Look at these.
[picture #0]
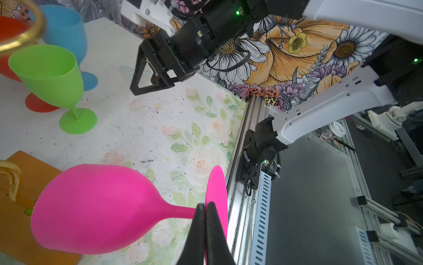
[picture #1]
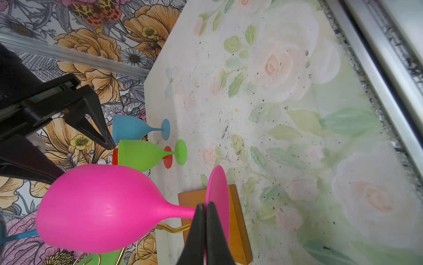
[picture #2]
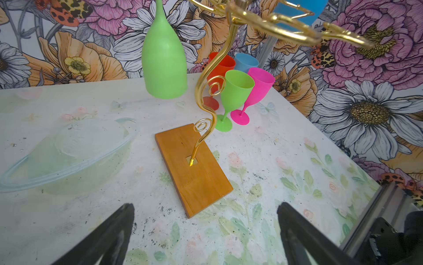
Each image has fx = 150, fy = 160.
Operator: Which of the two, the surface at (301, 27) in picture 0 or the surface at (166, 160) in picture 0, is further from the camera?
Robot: surface at (301, 27) in picture 0
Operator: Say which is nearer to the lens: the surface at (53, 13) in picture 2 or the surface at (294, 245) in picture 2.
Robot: surface at (294, 245) in picture 2
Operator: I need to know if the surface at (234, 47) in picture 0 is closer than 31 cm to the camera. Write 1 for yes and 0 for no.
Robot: 0
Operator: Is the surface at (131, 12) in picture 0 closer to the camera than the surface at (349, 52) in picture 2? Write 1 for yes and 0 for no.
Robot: 1
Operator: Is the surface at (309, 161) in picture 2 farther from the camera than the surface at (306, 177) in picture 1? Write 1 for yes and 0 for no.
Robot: 1
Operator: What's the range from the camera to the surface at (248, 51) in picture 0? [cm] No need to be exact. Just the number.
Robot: 59
